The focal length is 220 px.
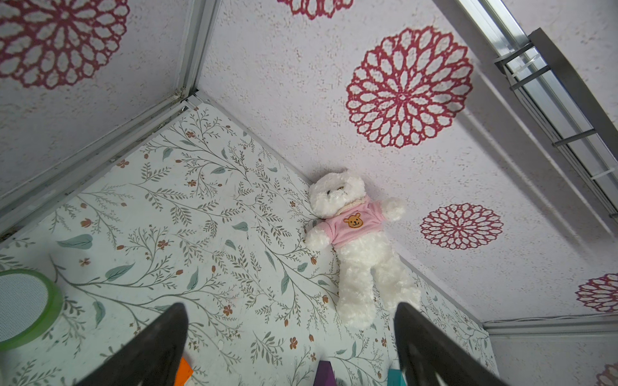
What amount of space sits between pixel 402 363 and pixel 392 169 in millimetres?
473

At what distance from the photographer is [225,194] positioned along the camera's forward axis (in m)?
0.418

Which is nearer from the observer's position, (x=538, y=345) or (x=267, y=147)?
(x=267, y=147)

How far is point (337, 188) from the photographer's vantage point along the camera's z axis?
0.477 metres

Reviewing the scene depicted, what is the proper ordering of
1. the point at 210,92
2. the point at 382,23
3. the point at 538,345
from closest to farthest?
the point at 382,23
the point at 210,92
the point at 538,345

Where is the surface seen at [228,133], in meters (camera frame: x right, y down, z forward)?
(-0.149, -0.121, 0.489)

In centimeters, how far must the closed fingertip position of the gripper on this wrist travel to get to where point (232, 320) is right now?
28.5

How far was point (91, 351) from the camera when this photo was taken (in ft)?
0.786

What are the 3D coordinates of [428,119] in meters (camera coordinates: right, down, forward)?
(0.258, -0.130, 0.415)

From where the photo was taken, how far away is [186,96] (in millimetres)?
517

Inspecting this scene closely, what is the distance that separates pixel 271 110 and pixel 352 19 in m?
0.233

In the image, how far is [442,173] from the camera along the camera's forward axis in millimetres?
474

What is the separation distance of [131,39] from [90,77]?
3.11 inches

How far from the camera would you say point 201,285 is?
0.328m

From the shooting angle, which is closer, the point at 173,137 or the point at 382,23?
the point at 382,23

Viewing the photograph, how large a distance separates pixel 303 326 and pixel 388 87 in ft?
1.437

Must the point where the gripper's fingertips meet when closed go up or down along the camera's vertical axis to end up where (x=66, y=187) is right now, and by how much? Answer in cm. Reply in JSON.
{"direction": "up", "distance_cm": 5.6}

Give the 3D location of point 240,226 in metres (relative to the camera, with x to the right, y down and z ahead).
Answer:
(-0.102, 0.062, 0.406)

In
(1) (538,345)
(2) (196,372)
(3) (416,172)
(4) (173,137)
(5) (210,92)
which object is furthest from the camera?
(1) (538,345)

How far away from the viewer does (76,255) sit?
0.877 ft

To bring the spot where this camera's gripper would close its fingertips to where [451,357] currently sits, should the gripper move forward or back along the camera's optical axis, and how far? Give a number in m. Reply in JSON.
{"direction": "back", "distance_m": 0.034}

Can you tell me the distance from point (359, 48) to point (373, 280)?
424mm

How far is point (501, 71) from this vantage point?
31.5cm

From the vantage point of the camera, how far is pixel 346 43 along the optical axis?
1.246ft

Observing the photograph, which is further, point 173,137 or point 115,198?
point 173,137

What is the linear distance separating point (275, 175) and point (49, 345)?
40.1 centimetres

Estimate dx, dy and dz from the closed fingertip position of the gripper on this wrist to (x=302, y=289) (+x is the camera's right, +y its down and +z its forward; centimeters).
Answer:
(1.4, 12.6, 32.0)
